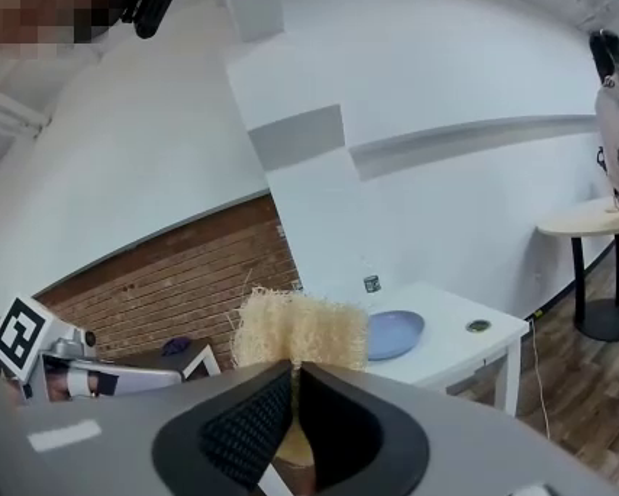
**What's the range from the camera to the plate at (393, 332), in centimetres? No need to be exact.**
~61 centimetres

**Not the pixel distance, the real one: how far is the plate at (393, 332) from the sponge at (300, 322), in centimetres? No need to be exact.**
~60 centimetres

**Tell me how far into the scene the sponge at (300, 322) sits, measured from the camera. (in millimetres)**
~111 millimetres

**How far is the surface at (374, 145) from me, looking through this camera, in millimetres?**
~1081 millimetres

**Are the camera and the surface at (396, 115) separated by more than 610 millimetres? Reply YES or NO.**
YES

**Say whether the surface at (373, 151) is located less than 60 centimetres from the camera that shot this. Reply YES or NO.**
NO

